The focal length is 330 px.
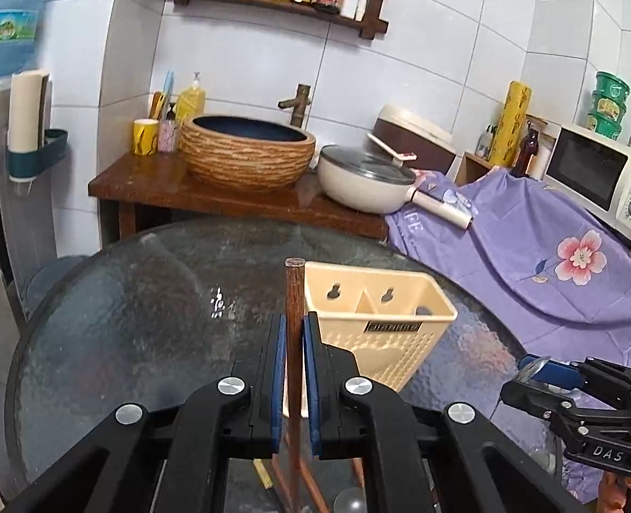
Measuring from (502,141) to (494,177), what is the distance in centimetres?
18.1

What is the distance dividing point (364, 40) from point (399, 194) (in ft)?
2.051

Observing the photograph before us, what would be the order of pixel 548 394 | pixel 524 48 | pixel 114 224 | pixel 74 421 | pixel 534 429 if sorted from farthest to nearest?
1. pixel 524 48
2. pixel 114 224
3. pixel 534 429
4. pixel 74 421
5. pixel 548 394

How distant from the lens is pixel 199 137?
0.737 m

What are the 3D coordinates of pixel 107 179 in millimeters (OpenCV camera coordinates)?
(-534, -193, 716)

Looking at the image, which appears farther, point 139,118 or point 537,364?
point 139,118

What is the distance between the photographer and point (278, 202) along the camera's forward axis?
815 millimetres

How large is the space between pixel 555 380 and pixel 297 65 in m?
1.145

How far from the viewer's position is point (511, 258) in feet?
2.724

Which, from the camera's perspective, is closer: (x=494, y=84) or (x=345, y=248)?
(x=345, y=248)

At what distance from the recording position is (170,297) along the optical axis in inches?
17.16

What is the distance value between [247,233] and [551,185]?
101.2 centimetres

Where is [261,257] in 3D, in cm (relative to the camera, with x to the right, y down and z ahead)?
(-9.6, 0.3, 58.7)

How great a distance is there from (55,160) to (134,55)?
1.359ft

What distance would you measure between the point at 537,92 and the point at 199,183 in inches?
53.39

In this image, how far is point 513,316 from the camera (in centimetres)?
73.7

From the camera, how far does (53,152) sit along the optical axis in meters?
0.558

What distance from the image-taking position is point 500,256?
0.827 metres

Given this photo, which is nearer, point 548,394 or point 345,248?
point 548,394

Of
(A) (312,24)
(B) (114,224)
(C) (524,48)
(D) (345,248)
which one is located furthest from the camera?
(C) (524,48)

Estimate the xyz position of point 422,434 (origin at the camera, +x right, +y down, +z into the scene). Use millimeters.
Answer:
(25, 42, 67)

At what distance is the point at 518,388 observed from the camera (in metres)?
0.174

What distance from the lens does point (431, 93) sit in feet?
3.716
